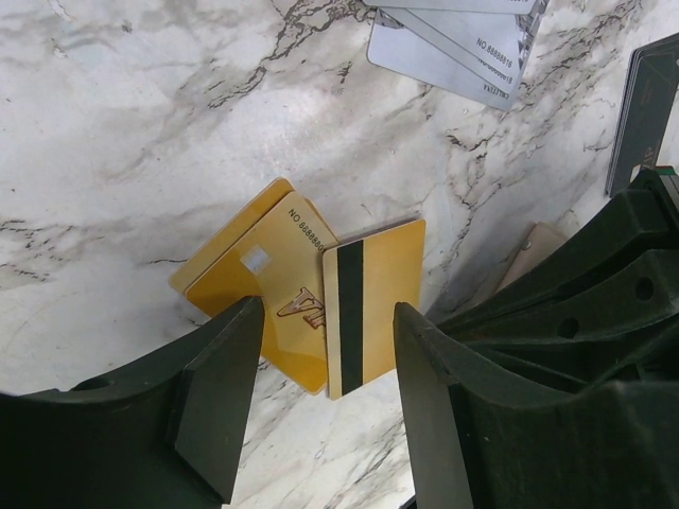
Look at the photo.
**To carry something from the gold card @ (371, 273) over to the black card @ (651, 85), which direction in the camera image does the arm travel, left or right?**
right

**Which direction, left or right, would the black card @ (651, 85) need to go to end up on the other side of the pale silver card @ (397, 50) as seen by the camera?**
left

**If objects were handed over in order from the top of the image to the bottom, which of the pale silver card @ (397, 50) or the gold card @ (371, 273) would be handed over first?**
the pale silver card

